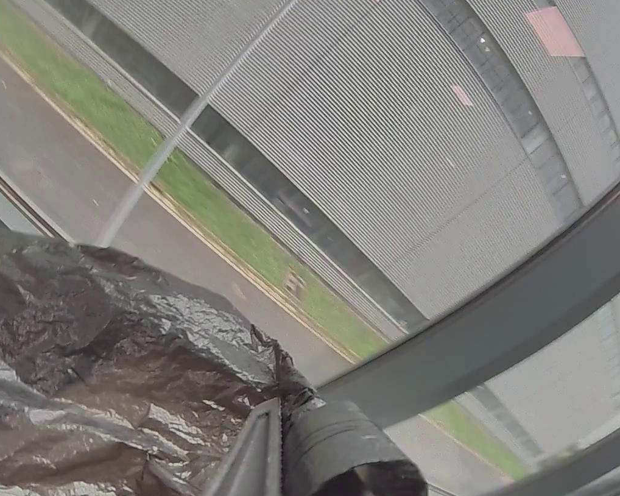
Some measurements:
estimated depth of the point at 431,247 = 0.625 metres
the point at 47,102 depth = 0.485 metres
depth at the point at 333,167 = 0.552 metres
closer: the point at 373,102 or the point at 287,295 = the point at 373,102
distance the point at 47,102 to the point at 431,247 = 0.853 metres
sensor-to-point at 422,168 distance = 0.543 metres
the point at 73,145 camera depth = 0.534 metres
